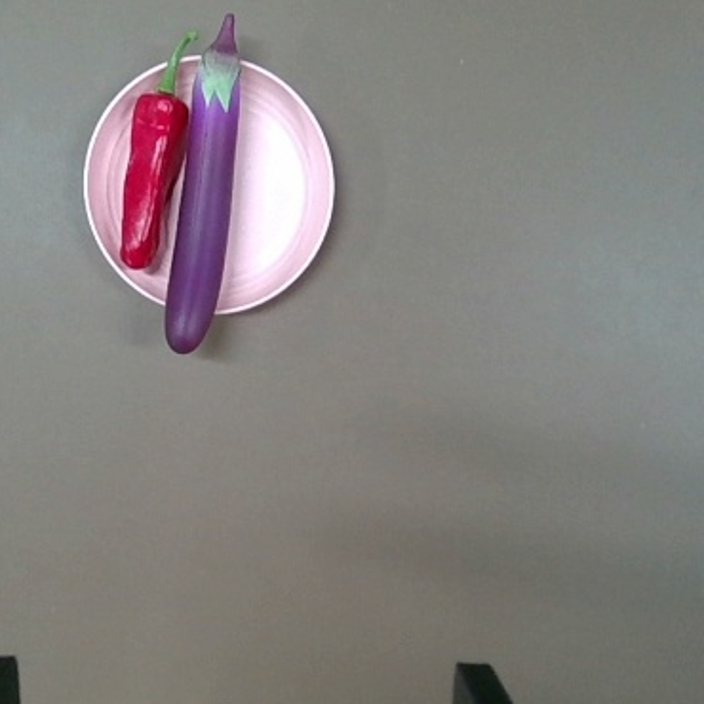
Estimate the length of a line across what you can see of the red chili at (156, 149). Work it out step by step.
Actual size: about 15.9 cm
Edge pixels: (141, 266), (168, 61)
Apparent size = sqrt((168 - 141)^2 + (266 - 61)^2) = 207 px
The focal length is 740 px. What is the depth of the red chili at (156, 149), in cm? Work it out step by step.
Distance from the camera = focal length * actual size / apparent size = 740 * 15.9 / 207 = 56.8 cm
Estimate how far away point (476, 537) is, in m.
0.66
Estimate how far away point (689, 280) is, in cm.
62.0
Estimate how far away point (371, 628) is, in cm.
67.4
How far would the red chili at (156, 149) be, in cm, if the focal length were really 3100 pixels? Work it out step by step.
Distance from the camera = focal length * actual size / apparent size = 3100 * 15.9 / 207 = 238.1 cm
